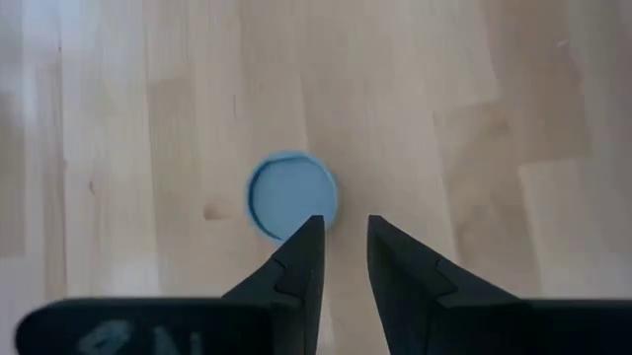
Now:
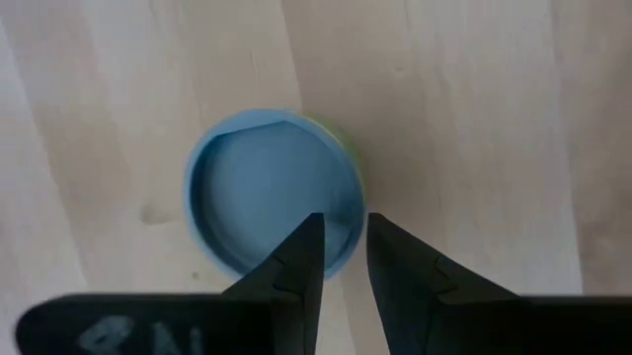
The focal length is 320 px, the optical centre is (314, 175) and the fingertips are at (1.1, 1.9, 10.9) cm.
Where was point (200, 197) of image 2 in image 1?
[253, 198]
